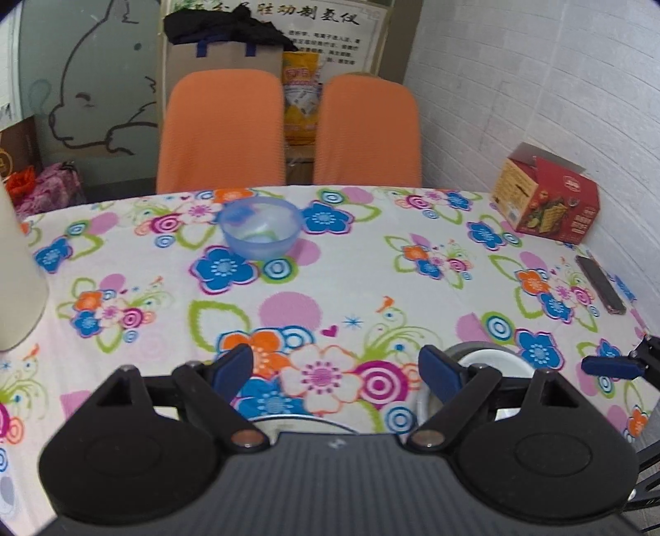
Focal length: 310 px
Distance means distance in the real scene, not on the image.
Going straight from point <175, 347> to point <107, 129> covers 1375 millimetres.
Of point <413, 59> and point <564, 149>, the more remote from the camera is point <413, 59>.
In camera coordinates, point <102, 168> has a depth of 1085 millimetres.
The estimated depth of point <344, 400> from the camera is 247 millimetres.
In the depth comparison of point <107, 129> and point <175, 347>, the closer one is point <175, 347>.
